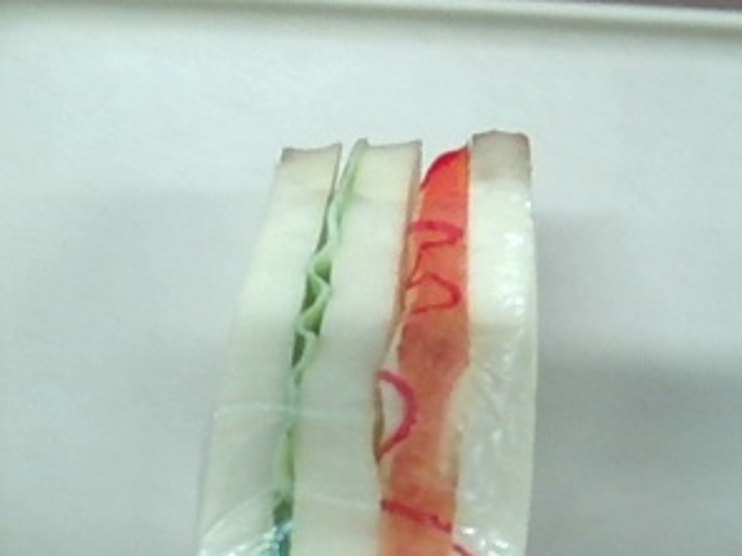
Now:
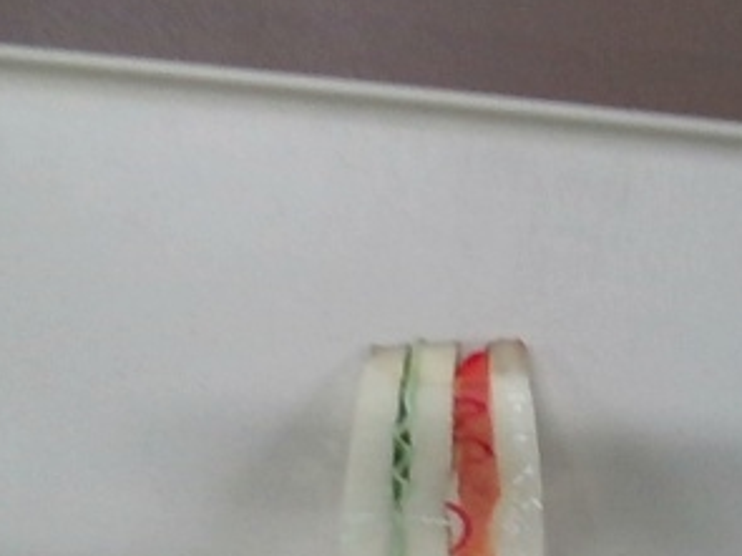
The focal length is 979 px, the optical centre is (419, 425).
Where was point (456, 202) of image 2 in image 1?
[619, 132]
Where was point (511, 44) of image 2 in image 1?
out of view
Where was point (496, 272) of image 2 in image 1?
[665, 210]
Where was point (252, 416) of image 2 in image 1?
hidden
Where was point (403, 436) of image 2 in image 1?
moved
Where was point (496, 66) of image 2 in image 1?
out of view
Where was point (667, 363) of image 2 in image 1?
out of view
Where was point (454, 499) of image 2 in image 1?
moved
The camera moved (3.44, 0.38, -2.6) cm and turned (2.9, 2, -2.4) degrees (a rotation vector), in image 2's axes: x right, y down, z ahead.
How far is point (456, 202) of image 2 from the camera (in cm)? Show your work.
Match in image 1: (619, 132)
Lens distortion: small
With the camera's turn undone = (619, 132) rotated by (-2.9, -2, 2.4) degrees = (592, 195)
Disparity in x = 592 - 456 = 136 px
Pixels from centre = 592 - 419 = 173 px
Depth = (focal length × move right - pixels from centre × move ahead) / disparity = (979 × 3.44 - 173 × (-2.6)) / 136 = (3367.76 - (-449.8)) / 136 = 3817.56 / 136 = 28.1 cm
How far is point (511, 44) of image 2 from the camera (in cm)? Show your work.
Match in image 1: out of view, so can't triangulate
Depth ≈ 27.1 cm
